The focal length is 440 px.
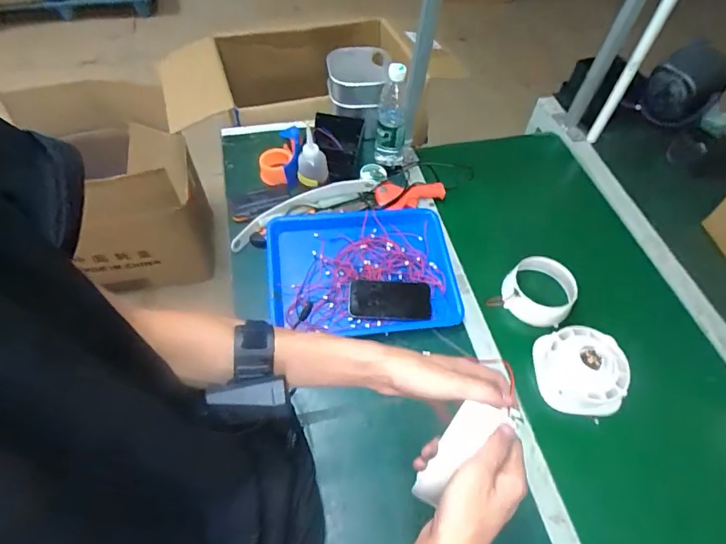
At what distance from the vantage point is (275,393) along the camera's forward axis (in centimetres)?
37.9

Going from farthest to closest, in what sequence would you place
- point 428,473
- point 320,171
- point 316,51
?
point 316,51, point 320,171, point 428,473

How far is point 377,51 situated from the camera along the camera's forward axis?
1.006 metres

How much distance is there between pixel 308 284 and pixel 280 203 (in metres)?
0.199

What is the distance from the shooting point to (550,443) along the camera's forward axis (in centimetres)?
107.5

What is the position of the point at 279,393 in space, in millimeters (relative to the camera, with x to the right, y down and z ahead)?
(-72, 104, 381)

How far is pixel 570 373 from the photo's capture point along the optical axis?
0.699 metres

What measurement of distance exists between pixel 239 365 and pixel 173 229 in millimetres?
1070

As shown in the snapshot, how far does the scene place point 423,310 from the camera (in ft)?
2.495

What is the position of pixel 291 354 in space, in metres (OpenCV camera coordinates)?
(-0.067, 0.077, 0.414)

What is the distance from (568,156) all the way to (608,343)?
0.506 meters

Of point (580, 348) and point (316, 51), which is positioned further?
point (316, 51)

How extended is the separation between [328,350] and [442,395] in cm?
11.2

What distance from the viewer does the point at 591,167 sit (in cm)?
102.5

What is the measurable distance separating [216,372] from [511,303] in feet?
1.876

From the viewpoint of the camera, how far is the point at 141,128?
1441 mm

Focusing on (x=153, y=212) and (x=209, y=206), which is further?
(x=209, y=206)

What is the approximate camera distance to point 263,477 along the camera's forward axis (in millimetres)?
418

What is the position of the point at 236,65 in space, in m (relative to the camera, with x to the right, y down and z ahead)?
(-0.356, -0.583, 1.244)

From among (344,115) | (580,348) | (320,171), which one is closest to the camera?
(580,348)

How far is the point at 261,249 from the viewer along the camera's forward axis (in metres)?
0.857

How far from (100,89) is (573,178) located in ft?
4.681
